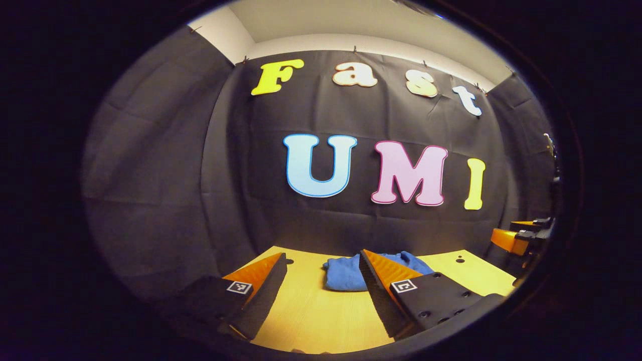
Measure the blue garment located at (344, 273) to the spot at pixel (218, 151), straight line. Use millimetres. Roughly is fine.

Approximately 898 mm

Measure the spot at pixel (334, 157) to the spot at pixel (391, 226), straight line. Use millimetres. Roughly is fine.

Approximately 420 mm

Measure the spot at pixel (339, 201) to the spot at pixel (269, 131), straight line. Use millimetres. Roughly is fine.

Approximately 503 mm

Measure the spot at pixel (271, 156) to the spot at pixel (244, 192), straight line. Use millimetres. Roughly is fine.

Approximately 254 mm

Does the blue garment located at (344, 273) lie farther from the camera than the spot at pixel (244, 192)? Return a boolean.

False

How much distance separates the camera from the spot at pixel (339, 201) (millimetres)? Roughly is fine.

Approximately 663 mm

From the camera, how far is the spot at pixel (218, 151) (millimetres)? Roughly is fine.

Approximately 744 mm

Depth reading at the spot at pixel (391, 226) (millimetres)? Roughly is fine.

Approximately 626 mm

